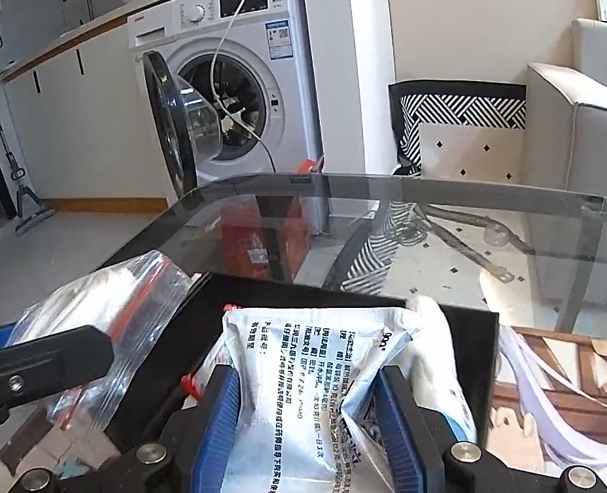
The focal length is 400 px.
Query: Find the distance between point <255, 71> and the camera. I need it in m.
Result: The depth is 1.068 m.
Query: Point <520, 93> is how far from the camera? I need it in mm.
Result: Point <520, 93> sits about 1273 mm away.
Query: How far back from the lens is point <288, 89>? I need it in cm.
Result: Approximately 107.1 cm.
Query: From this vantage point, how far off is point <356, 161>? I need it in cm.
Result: Maybe 115.4 cm.
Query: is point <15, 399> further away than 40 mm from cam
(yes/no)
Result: yes
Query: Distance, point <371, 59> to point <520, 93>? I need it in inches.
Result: approx 24.4 in
